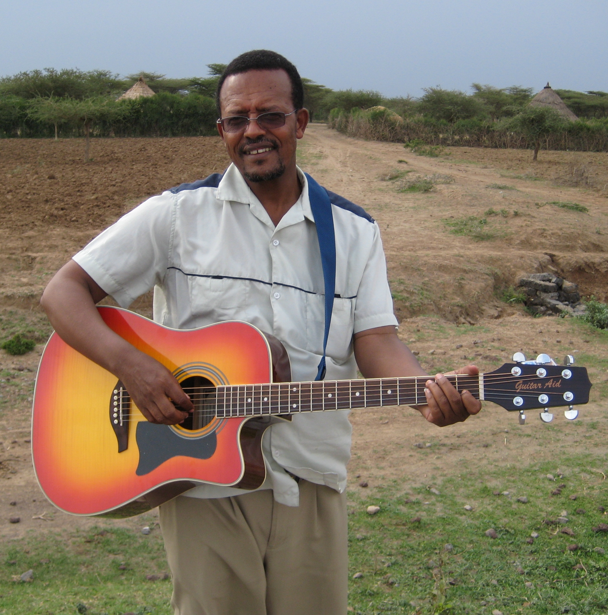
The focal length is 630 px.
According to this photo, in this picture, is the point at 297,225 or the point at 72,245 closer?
the point at 297,225

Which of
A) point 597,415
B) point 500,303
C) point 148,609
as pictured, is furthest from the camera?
point 500,303

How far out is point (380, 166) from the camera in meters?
17.6

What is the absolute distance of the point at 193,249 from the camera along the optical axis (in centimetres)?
221

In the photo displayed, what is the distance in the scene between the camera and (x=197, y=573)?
6.68ft

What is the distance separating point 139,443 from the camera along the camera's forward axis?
2219 mm

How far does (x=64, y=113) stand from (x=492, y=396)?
21.9 meters

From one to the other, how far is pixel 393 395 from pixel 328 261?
1.71ft

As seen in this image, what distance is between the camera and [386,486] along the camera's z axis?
164 inches

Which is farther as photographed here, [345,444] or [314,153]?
[314,153]

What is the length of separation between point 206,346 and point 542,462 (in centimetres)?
313

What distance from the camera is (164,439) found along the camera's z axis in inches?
86.7

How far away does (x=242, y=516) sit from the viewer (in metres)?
2.10

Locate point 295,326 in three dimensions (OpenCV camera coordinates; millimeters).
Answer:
(-31, 65, 2180)

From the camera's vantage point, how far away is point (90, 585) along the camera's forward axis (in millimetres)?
3104

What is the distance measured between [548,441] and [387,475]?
1.34 metres

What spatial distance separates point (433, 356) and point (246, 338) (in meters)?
4.39

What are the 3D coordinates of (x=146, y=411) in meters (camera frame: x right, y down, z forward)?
(-0.53, 0.35, 2.12)

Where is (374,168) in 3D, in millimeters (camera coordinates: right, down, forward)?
(1977, -3918, 17578)

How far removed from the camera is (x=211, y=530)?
2068 mm

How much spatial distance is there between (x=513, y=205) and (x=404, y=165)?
5.67 meters

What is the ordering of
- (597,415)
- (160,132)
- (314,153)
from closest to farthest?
(597,415) → (314,153) → (160,132)

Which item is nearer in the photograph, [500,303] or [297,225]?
[297,225]
